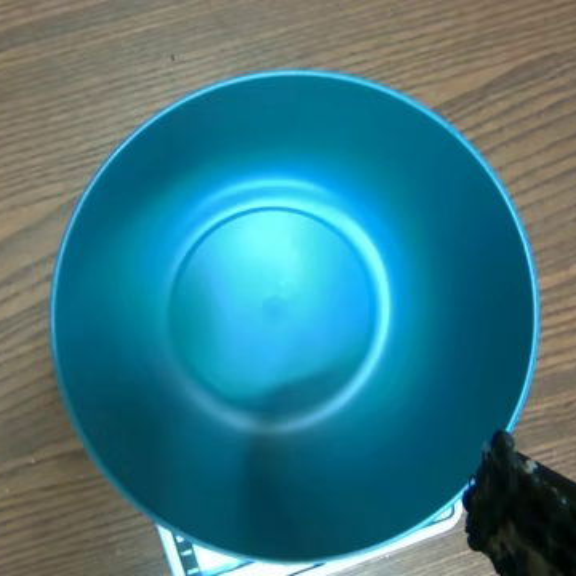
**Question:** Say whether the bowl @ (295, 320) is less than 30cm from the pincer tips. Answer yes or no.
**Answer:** yes

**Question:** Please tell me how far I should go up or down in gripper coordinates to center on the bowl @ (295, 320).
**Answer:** down 4.7cm

